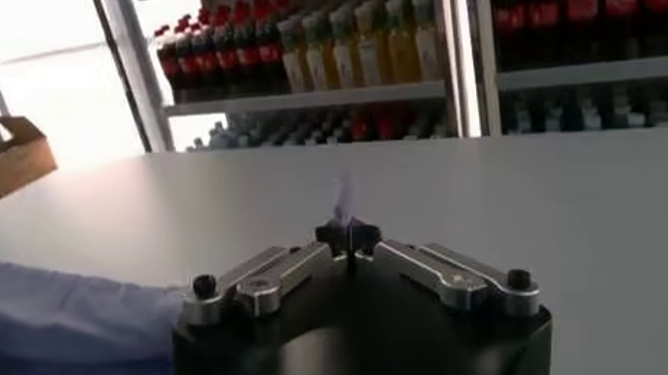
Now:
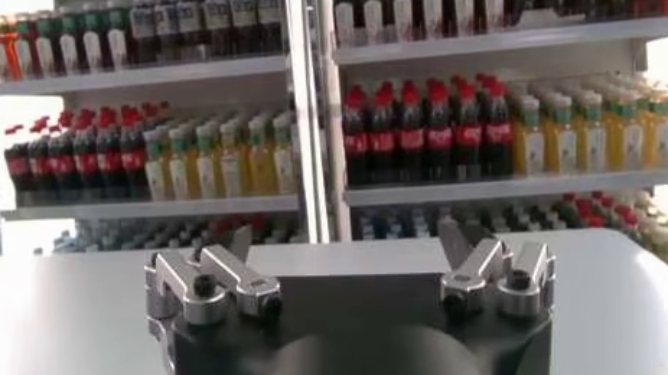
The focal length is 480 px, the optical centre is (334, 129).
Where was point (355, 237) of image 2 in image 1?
[506, 125]
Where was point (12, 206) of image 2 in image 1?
[171, 103]
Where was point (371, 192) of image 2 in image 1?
[527, 74]
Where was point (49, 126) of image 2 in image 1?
[191, 24]
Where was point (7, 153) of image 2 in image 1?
[160, 54]
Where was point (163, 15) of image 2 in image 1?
out of view
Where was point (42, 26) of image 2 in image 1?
out of view
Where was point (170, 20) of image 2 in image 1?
out of view
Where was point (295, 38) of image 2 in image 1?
out of view
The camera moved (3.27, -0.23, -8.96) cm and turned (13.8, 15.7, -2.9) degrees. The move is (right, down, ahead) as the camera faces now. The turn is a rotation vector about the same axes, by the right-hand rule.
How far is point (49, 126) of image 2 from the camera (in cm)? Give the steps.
In image 1: (191, 24)
Lens distortion: small
With the camera's turn undone = (191, 24) rotated by (-13.8, -15.7, 2.9) degrees = (40, 125)
Parallax in x = 40 - 49 = -9 px, too small to triangulate
Depth by eye ≈ 134.0 cm
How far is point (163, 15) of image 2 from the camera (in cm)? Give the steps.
In image 1: out of view, so can't triangulate
Depth by eye ≈ 127.5 cm
